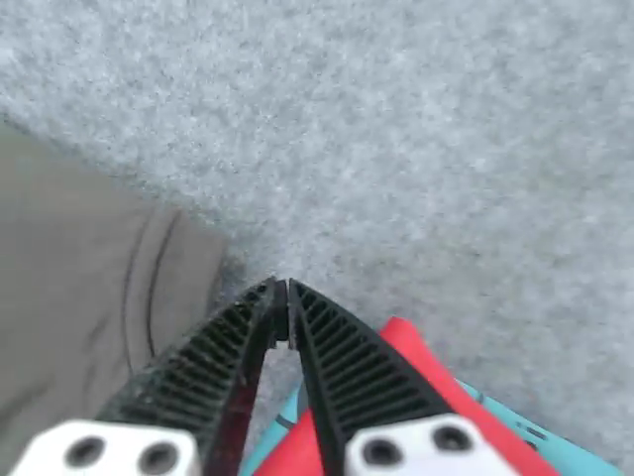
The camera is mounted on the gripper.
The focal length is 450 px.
Could you estimate how far the surface at (149, 327) is from the camera (cm)?
Answer:
16.4 centimeters
The surface at (374, 121) is how far from the camera (cm)?
Answer:
17.9 centimeters
depth from camera for the surface at (585, 173)
Measure in cm.
Answer:
20.4 centimeters
From where this photo was taken, how far away is the surface at (528, 327) (cm)?
Answer:
20.8 centimeters
I need to know if the surface at (40, 62) is closer than 7 centimeters to the camera.
Answer:
no
So how far away from us is the surface at (421, 130) in this picture (cm)?
Answer:
18.4 centimeters
How far does the surface at (181, 461) lie from the point of view of this shot (cm)?
Answer:
7.0 centimeters
